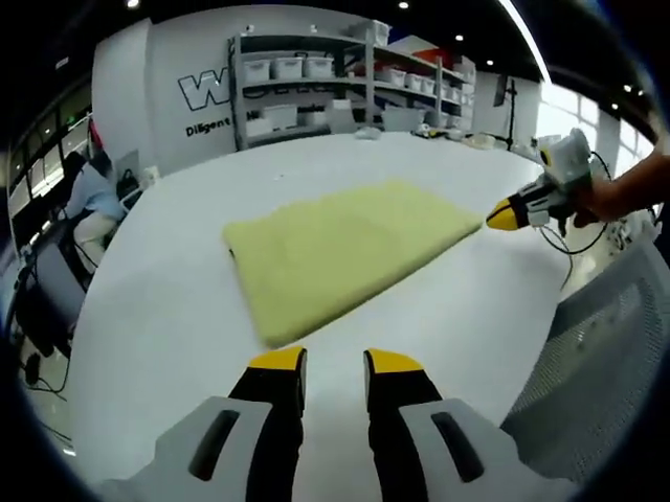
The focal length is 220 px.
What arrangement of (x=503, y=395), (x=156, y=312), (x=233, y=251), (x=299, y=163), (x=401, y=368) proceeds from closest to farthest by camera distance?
1. (x=401, y=368)
2. (x=503, y=395)
3. (x=156, y=312)
4. (x=233, y=251)
5. (x=299, y=163)

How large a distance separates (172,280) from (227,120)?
8.412 feet

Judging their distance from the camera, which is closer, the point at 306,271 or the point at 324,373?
the point at 324,373

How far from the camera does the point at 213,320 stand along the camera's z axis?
18.6 cm

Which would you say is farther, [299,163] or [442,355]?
[299,163]

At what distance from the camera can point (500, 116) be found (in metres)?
3.259

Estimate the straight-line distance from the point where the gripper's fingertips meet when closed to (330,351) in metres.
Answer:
0.052

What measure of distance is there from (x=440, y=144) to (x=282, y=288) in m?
1.164

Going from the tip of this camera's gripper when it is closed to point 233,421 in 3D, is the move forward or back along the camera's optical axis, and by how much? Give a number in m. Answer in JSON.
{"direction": "back", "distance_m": 0.075}

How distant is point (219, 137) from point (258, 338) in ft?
8.721

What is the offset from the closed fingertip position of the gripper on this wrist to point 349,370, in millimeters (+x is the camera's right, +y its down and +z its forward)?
(10, 41, 28)

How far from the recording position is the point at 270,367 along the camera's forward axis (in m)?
0.081

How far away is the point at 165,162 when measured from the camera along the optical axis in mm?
1773

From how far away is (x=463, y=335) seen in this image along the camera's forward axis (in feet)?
0.555

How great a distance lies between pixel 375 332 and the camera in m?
0.181

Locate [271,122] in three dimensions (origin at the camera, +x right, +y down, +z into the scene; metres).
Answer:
(-0.714, -1.343, 1.985)

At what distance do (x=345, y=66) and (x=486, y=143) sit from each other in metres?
2.382

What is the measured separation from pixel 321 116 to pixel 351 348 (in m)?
2.500

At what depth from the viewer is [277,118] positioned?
200.6cm

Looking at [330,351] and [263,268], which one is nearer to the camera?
[330,351]

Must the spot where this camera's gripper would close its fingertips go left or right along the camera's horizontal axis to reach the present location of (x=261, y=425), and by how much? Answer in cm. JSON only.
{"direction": "left", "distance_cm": 2.0}

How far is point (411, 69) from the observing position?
105.01 inches

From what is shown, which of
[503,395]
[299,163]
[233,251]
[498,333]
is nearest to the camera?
[503,395]

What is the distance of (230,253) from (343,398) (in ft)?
0.745

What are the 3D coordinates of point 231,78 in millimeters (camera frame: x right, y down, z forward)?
(-1205, -1922, 1710)

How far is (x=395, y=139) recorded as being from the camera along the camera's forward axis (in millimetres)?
1030

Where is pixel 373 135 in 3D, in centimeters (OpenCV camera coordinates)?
(16.9, -58.1, 100.7)
